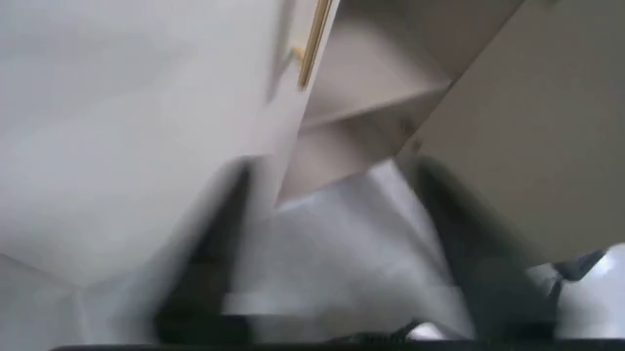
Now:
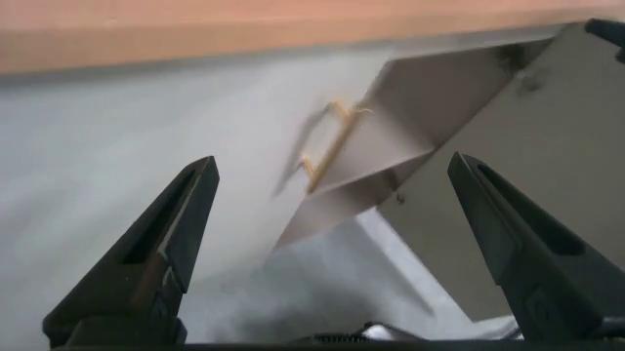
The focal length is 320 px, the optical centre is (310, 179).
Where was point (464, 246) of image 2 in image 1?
[485, 189]
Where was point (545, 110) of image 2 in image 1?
[575, 15]
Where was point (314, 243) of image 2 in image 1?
[329, 197]
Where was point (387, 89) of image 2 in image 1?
[399, 25]
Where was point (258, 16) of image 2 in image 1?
out of view
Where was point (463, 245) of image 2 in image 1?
[484, 188]
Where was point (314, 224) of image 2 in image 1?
[326, 173]
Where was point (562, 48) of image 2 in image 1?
out of view
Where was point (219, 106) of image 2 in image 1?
out of view
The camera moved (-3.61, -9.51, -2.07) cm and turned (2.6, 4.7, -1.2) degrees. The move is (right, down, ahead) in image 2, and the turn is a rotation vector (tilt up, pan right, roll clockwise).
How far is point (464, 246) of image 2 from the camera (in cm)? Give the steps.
Match in image 1: (485, 189)
Lens distortion: small
Without the rotation = (485, 189) rotated by (-2.6, -4.7, 1.2) degrees = (452, 206)
Disparity in y = 206 - 246 = -40 px
Pixels from centre = 206 - 179 = 27 px
Depth = (focal length × move down - pixels from centre × move ahead) / disparity = (320 × (-9.51) - 27 × (-2.07)) / (-40) = (-3043.2 - (-55.89)) / (-40) = -2987.31 / (-40) = 74.7 cm
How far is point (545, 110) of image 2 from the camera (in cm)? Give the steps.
Match in image 1: (575, 15)
Lens distortion: small
Without the rotation = (575, 15) rotated by (-2.6, -4.7, 1.2) degrees = (532, 47)
Disparity in y = 47 - 110 = -63 px
Pixels from centre = 47 - 179 = -132 px
Depth = (focal length × move down - pixels from centre × move ahead) / disparity = (320 × (-9.51) - (-132) × (-2.07)) / (-63) = (-3043.2 - 273.24) / (-63) = -3316.44 / (-63) = 52.6 cm
